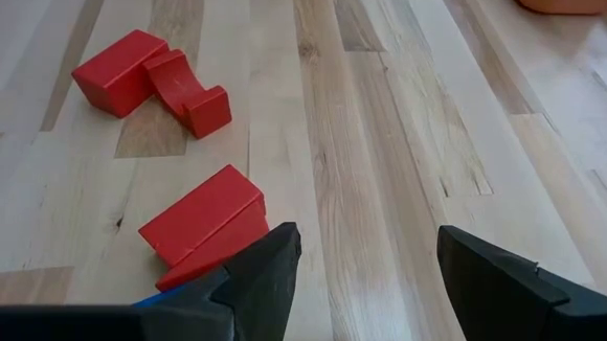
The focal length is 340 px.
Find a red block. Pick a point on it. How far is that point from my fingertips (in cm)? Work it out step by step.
Where the fingertips would meet: at (373, 238), depth ≈ 10.9 cm
Red block: at (110, 77), depth ≈ 22.8 cm
Ahead = object depth - fingertip depth = 22.8 - 10.9 = 11.9 cm
Right of the fingertips ≈ -16.6 cm
Down from the fingertips ≈ -8.8 cm
Total distance = √(ahead² + right² + down²) = √(11.9² + (-16.6)² + (-8.8)²) = 22.2 cm
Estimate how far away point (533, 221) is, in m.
0.240
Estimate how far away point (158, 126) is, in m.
0.248
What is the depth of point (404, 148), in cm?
26.3
